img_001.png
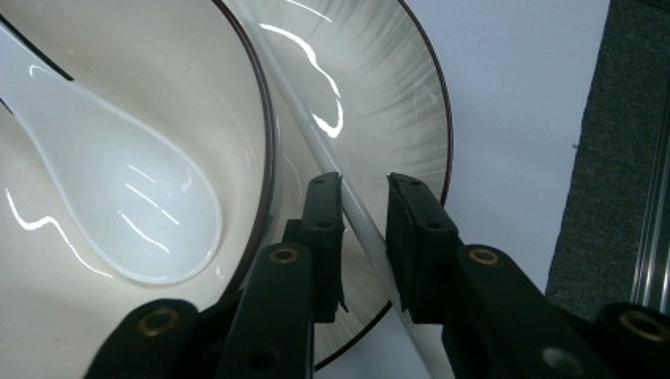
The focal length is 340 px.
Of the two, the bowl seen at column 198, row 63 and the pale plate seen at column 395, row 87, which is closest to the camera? the bowl
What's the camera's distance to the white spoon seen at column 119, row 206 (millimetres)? 109 mm
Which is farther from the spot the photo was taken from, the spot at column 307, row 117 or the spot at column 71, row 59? the spot at column 307, row 117
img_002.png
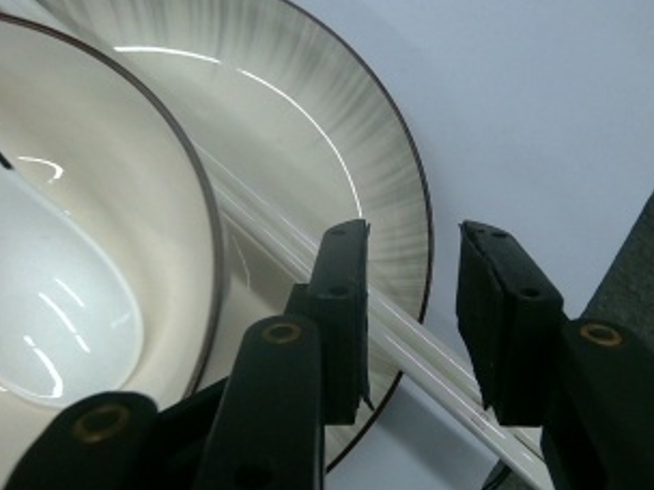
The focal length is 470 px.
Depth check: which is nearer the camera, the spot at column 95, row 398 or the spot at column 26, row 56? the spot at column 95, row 398
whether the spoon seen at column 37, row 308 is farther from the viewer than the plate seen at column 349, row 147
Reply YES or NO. NO
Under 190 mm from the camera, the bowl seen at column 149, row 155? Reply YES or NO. YES
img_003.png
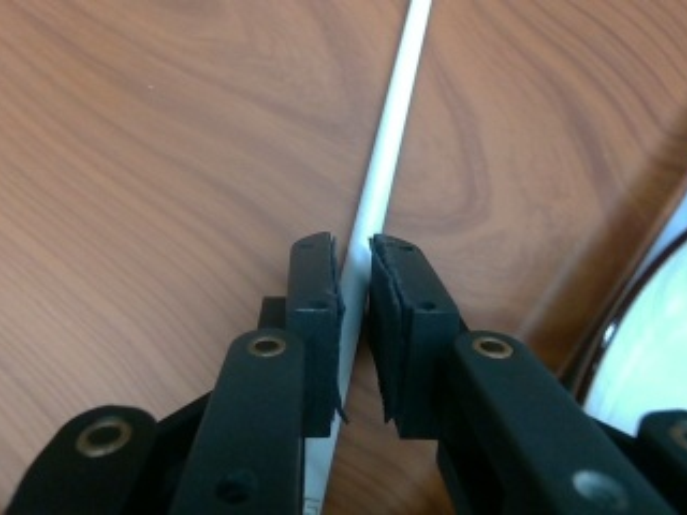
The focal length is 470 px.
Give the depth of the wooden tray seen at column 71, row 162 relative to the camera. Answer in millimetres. 111 mm
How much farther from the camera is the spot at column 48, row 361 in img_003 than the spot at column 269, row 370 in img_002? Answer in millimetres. 37 mm
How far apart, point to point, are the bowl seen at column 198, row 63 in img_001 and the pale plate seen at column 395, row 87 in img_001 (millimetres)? 73 mm
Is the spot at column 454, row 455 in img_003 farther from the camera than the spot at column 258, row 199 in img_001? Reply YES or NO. NO
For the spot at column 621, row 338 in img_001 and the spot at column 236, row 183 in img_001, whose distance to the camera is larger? the spot at column 236, row 183 in img_001
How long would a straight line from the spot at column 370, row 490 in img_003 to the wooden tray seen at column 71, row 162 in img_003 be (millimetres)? 106 mm
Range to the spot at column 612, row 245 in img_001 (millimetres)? 848 mm
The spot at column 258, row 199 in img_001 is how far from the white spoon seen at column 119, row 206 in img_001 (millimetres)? 44 mm
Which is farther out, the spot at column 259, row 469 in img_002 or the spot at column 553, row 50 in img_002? the spot at column 553, row 50 in img_002
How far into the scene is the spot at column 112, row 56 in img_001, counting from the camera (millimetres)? 108 mm
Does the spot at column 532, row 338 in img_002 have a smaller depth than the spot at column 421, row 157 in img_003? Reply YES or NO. YES
